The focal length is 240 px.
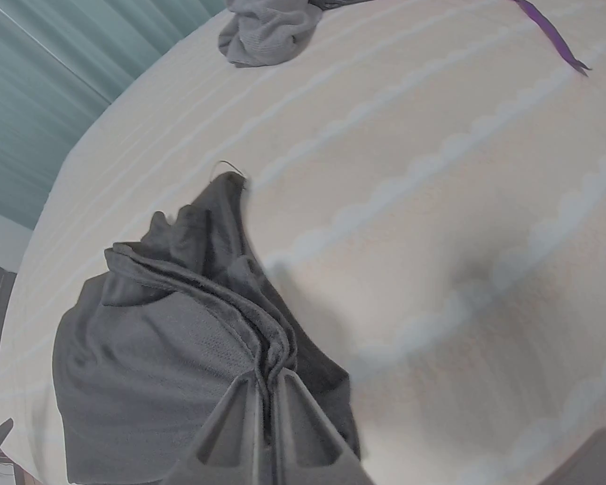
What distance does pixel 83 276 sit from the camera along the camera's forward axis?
0.827 feet

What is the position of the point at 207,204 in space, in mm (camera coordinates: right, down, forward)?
(-71, -29, 172)

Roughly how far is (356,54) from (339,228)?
0.207m

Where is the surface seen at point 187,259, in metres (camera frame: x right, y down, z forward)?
(-0.076, 0.012, 0.150)

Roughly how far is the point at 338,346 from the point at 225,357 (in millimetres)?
62

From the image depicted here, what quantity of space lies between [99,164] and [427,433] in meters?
0.698

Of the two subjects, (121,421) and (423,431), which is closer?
(423,431)

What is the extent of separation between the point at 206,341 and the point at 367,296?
95 millimetres

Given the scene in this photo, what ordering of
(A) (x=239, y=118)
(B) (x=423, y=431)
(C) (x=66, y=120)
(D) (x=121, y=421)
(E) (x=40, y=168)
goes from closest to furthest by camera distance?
(B) (x=423, y=431)
(D) (x=121, y=421)
(A) (x=239, y=118)
(C) (x=66, y=120)
(E) (x=40, y=168)

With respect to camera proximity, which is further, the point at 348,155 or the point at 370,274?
the point at 348,155

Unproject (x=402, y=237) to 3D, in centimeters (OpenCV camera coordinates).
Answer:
(5.5, -0.3, 13.2)

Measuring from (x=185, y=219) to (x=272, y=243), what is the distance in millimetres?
66

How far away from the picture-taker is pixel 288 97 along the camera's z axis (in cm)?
22.9

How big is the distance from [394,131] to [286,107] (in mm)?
111

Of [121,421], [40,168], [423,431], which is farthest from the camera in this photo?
[40,168]

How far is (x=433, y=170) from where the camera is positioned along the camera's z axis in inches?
5.56

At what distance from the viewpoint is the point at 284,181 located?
182 mm

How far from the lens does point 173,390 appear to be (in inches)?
4.86

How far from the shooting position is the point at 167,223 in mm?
201

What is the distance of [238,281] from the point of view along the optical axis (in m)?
0.136

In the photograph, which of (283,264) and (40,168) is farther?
(40,168)

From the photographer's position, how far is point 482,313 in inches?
4.01

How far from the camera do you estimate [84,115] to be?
1.044 metres
